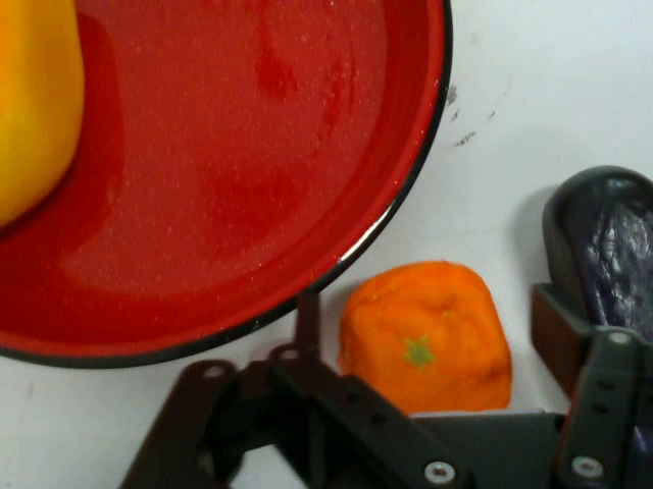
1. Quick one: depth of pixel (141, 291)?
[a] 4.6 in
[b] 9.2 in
b
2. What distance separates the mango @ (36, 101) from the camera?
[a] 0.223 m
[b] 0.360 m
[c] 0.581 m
a
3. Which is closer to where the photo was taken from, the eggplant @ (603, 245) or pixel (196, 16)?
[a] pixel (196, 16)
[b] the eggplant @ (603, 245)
b
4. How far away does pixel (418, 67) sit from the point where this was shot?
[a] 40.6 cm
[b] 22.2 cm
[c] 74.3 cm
b
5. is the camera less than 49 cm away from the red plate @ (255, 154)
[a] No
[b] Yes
b
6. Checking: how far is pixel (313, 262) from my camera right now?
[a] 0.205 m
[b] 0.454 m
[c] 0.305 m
a
